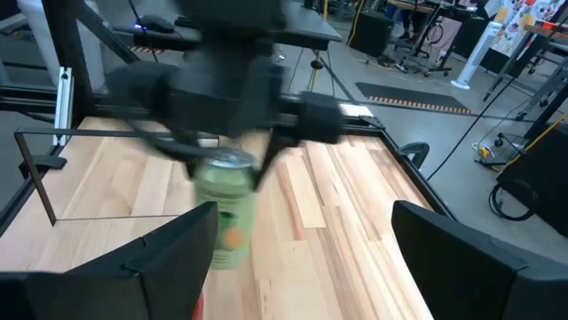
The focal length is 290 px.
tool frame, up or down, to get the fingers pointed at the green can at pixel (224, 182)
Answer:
down
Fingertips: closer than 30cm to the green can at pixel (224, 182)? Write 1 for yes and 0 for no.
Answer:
1
